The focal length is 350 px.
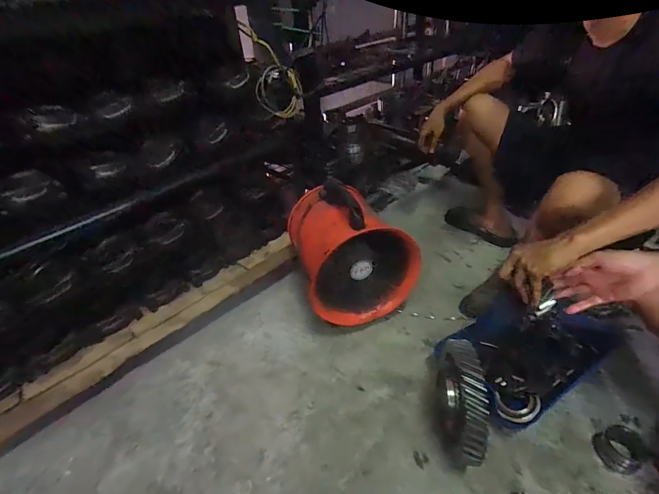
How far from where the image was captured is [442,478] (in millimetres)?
687

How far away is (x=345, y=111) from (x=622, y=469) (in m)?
1.37

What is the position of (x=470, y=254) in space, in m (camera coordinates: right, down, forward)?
(0.482, 0.027, 1.212)

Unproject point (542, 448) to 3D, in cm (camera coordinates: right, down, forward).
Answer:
(43.4, 41.1, 72.3)

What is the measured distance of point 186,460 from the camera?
29.92 inches

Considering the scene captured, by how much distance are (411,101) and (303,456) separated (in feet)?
4.92

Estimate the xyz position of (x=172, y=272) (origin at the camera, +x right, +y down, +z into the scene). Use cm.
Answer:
(-45.7, 7.5, 103.0)

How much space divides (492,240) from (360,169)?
21.98 inches

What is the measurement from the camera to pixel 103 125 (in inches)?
29.15

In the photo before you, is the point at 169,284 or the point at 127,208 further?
the point at 169,284

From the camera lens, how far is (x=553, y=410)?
2.502ft

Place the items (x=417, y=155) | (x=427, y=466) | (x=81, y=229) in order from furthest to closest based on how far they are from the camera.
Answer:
(x=417, y=155), (x=81, y=229), (x=427, y=466)

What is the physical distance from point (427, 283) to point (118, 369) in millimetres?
913

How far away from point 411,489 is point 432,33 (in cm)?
231.2

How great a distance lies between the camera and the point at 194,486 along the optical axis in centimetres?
72.3

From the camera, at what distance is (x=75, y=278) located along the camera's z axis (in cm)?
83.7

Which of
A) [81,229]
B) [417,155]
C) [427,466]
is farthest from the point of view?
[417,155]

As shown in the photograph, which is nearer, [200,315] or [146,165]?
[146,165]

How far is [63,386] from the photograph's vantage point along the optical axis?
2.788ft

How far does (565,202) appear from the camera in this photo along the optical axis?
67.8 centimetres

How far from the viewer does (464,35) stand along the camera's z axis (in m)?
2.03

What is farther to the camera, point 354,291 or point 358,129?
point 358,129

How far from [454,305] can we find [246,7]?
962mm
